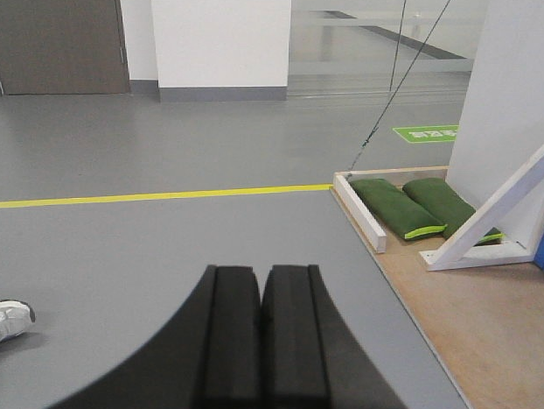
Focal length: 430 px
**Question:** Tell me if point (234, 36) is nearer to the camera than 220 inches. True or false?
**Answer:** true

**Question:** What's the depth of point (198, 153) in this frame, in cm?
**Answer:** Around 238.4 centimeters.

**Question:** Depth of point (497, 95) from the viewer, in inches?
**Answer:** About 65.2 inches from the camera.

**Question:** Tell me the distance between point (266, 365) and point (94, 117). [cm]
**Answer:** Best guess: 307.3 centimeters.

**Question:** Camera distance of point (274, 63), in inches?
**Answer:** Close to 124.2 inches.

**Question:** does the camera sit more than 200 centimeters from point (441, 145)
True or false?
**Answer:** true

